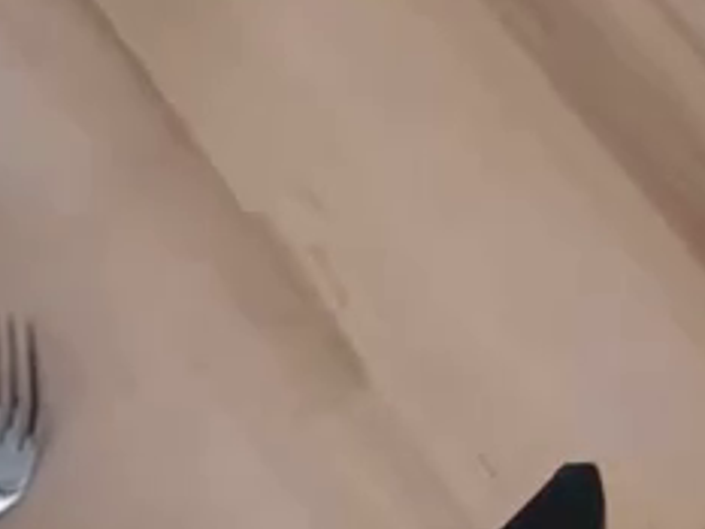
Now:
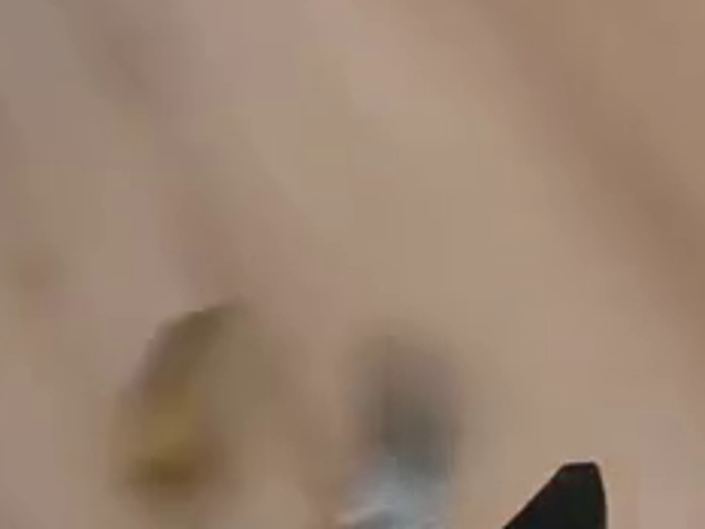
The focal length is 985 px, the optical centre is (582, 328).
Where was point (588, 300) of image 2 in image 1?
[180, 302]
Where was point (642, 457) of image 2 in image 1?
[222, 426]
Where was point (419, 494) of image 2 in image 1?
[19, 466]
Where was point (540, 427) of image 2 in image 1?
[134, 405]
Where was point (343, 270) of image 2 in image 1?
out of view
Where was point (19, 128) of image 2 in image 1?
out of view
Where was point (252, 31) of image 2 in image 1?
out of view
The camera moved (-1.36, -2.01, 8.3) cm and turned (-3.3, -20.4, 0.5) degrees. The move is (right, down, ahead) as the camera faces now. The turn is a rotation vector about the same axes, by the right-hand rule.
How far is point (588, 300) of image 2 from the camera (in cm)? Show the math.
Match in image 1: (180, 302)
Lens distortion: small
Without the rotation = (180, 302) rotated by (3.3, 20.4, -0.5) degrees = (550, 250)
Shift in y = 250 - 300 = -50 px
Pixels from centre = 250 - 328 = -78 px
Depth = (focal length × move down - pixels from centre × move ahead) / shift = (985 × (-2.01) - (-78) × 8.3) / (-50) = (-1979.85 - (-647.4)) / (-50) = -1332.45 / (-50) = 26.6 cm
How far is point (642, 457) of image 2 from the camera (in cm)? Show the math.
Match in image 1: (222, 426)
Lens distortion: small
Without the rotation = (222, 426) rotated by (3.3, 20.4, -0.5) degrees = (589, 366)
Shift in y = 366 - 457 = -91 px
Pixels from centre = 366 - 328 = 38 px
Depth = (focal length × move down - pixels from centre × move ahead) / shift = (985 × (-2.01) - 38 × 8.3) / (-91) = (-1979.85 - 315.4) / (-91) = -2295.25 / (-91) = 25.2 cm
